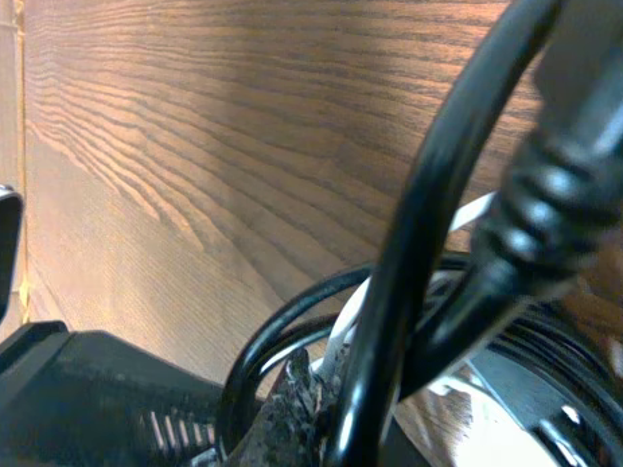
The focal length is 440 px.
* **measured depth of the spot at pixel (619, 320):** 10.4 cm
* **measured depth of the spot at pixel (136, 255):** 33.1 cm
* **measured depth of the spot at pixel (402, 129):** 14.6 cm
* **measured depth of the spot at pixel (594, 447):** 10.6 cm
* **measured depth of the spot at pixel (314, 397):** 7.8 cm
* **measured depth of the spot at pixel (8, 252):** 11.9 cm
